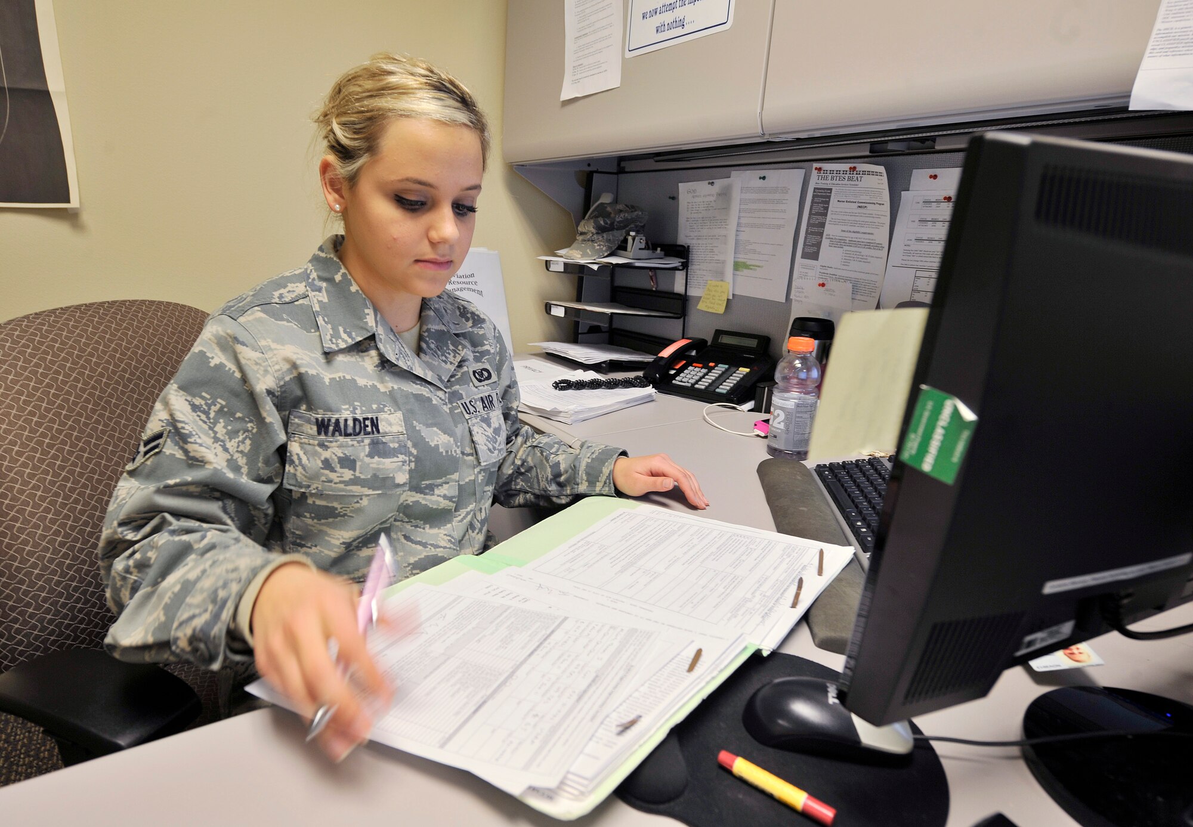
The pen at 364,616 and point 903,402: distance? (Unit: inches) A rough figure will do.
approx. 14 inches
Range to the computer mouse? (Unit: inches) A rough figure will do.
approx. 19 inches
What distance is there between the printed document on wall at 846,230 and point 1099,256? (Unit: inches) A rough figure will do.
approx. 35 inches
